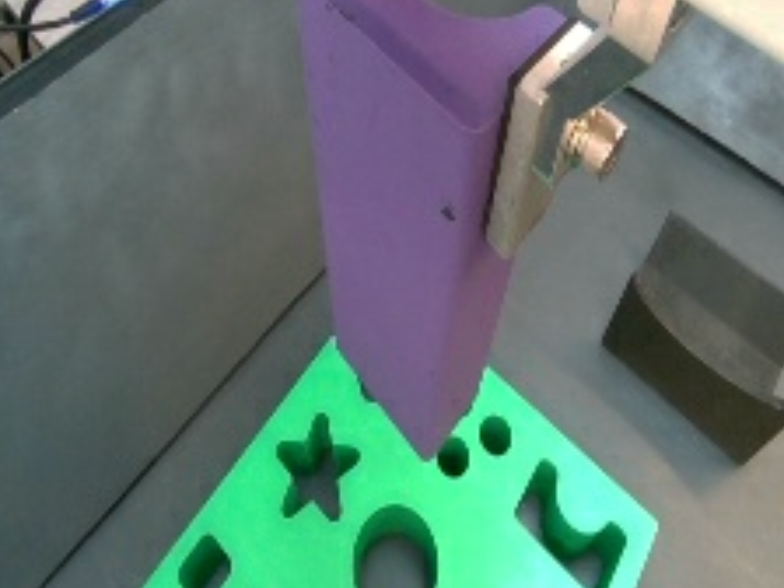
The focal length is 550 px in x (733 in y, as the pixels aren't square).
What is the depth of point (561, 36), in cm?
12.4
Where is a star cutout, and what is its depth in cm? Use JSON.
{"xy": [323, 467], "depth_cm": 41.1}
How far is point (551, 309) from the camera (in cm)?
47.2
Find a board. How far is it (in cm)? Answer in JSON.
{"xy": [302, 572], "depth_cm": 33.3}
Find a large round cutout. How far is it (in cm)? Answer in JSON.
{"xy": [400, 572], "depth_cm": 37.5}
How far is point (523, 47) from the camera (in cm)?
12.4
